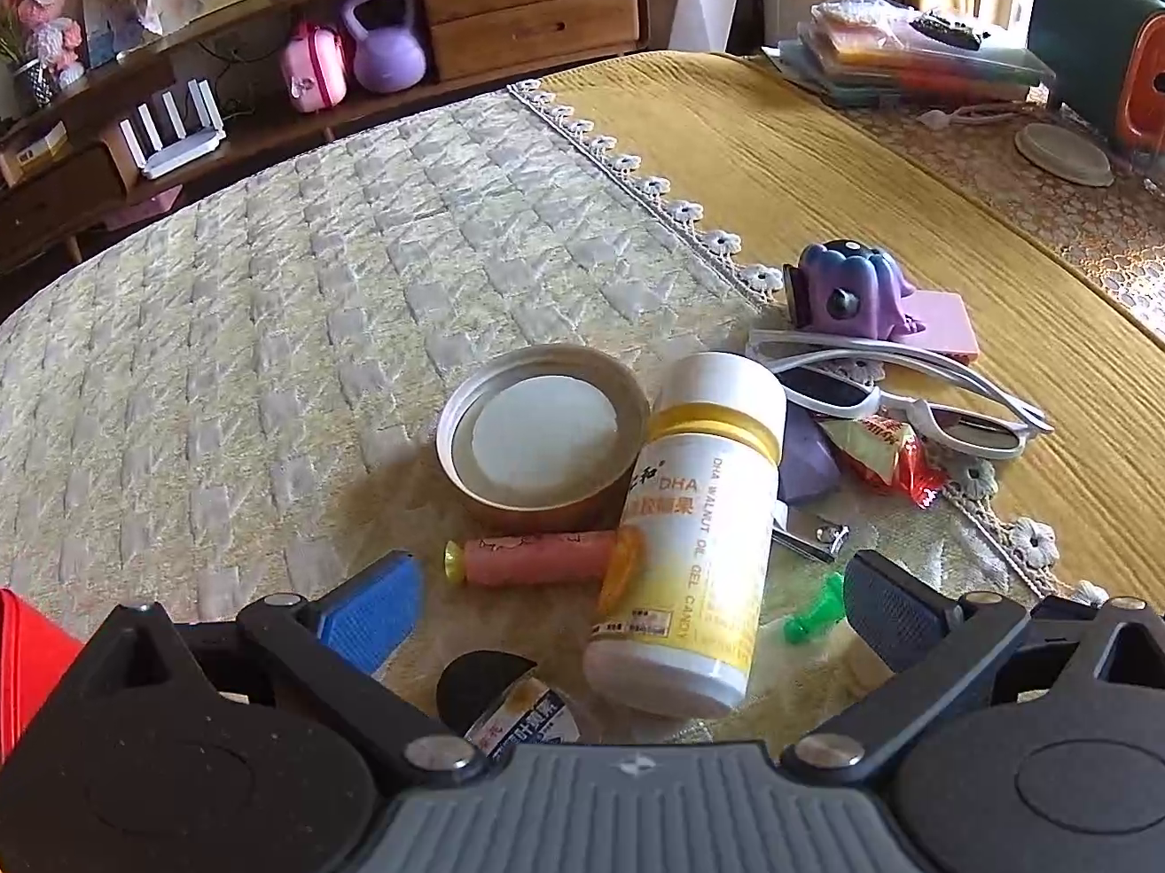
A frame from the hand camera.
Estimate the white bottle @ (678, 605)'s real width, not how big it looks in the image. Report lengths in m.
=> I'd estimate 0.042 m.
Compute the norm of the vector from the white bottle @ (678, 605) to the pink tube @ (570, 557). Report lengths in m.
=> ~0.054 m
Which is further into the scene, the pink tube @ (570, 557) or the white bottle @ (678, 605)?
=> It's the pink tube.
